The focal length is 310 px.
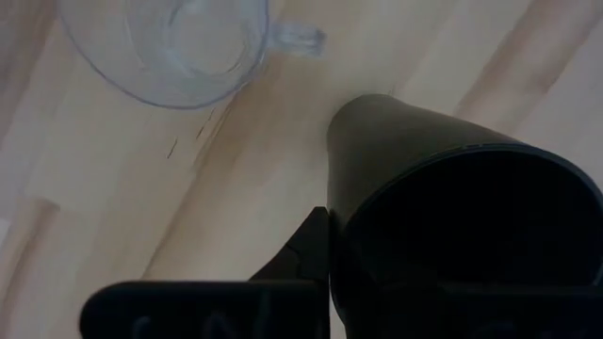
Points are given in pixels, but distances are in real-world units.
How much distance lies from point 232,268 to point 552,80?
26.7 centimetres

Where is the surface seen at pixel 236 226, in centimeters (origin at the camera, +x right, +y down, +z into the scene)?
(-4.8, 3.8, 21.4)

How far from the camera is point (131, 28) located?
17.7 cm

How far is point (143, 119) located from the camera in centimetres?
19.0

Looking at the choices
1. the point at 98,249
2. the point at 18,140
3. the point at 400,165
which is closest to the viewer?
the point at 400,165

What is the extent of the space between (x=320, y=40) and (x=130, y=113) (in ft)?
0.417

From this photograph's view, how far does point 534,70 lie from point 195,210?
25.5 cm

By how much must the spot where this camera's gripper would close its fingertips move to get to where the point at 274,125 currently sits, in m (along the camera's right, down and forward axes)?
(-0.029, -0.050, 0.090)

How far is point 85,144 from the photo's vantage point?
0.190 meters

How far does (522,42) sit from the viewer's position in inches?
8.09

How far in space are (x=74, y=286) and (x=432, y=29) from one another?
301mm

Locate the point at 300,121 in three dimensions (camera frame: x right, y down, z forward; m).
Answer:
(-0.003, -0.034, 0.201)

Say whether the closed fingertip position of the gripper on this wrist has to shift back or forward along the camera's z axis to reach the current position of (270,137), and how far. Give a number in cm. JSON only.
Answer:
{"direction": "forward", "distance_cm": 9.2}

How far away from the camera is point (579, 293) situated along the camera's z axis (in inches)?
1.37

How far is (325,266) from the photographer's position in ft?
0.221

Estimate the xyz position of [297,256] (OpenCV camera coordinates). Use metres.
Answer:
(-0.002, 0.019, 0.070)

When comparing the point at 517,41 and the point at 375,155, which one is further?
the point at 517,41

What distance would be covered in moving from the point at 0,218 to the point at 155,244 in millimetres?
97

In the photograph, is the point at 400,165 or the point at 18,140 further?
the point at 18,140

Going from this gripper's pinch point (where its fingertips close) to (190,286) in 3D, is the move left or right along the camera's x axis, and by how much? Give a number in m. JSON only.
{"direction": "left", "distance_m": 0.024}

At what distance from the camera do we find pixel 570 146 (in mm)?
230

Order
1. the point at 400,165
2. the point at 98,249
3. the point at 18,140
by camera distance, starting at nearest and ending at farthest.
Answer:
the point at 400,165
the point at 18,140
the point at 98,249

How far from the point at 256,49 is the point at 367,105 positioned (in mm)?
77

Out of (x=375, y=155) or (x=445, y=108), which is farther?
(x=445, y=108)

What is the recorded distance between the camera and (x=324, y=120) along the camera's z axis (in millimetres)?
202

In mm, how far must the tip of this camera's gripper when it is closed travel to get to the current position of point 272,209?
109

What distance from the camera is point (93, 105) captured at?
185 mm
